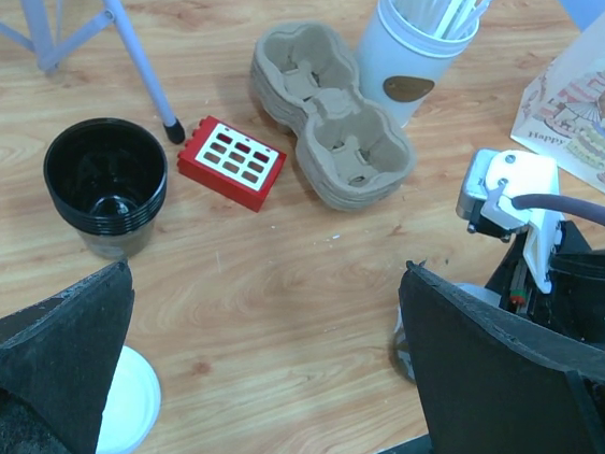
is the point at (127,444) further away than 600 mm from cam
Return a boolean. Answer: false
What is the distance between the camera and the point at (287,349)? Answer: about 44.6 cm
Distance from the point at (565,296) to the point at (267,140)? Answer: about 35.4 cm
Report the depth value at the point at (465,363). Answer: about 10.4 cm
